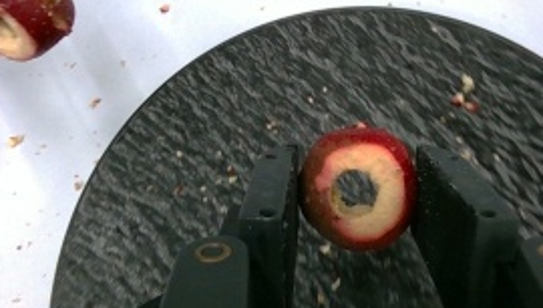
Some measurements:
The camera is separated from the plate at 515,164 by 142 mm.
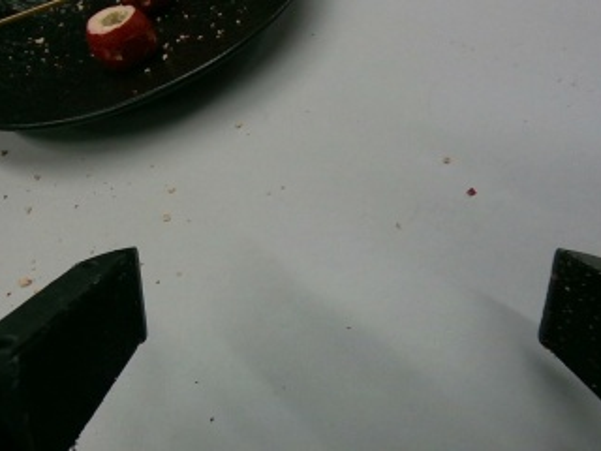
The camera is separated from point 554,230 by 118 mm.
